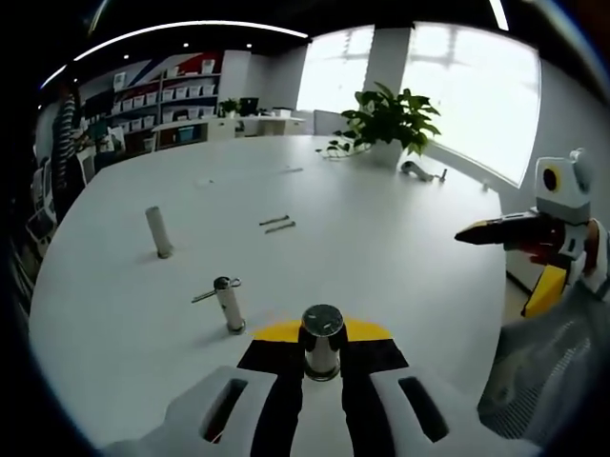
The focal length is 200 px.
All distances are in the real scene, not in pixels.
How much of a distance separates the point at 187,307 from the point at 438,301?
29.7cm

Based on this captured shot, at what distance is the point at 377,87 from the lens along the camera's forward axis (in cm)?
220.9

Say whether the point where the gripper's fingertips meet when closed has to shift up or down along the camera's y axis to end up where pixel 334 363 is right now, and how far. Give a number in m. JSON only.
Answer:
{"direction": "down", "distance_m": 0.023}

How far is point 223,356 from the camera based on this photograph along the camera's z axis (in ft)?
0.44

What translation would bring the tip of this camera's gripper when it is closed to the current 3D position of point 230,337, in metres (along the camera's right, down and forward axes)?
(-0.083, 0.035, 0.035)

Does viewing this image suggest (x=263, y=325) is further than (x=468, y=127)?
No

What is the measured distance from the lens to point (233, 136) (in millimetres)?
2462

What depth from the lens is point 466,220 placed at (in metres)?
0.48

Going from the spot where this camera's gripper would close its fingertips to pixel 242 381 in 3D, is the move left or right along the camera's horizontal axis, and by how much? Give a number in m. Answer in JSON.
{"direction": "left", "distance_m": 0.030}

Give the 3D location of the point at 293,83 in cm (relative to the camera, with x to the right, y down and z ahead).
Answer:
(-58.6, -339.9, 363.0)

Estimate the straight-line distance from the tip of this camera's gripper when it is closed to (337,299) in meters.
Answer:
0.10

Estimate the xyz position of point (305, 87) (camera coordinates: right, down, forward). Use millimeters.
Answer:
(-282, -3056, 3414)

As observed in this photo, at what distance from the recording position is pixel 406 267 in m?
0.27

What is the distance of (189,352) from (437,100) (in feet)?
9.27

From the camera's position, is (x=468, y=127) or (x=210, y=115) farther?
(x=210, y=115)

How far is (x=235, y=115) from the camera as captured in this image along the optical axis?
2.71m

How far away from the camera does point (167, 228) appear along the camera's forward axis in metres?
0.25

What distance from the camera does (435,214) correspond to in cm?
45.9

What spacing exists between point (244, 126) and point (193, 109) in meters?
1.43

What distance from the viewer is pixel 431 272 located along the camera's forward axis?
10.52 inches

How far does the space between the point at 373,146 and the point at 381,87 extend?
271 millimetres

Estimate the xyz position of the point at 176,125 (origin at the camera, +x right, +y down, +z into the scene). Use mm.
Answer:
(-2092, -1590, 2103)

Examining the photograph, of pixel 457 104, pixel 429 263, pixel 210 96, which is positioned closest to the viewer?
pixel 429 263

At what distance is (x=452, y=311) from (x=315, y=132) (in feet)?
5.28

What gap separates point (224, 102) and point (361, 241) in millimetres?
3397

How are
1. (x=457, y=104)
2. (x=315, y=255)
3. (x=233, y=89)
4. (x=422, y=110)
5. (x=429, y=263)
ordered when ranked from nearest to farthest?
(x=315, y=255)
(x=429, y=263)
(x=422, y=110)
(x=457, y=104)
(x=233, y=89)

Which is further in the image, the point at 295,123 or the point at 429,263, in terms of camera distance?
the point at 295,123
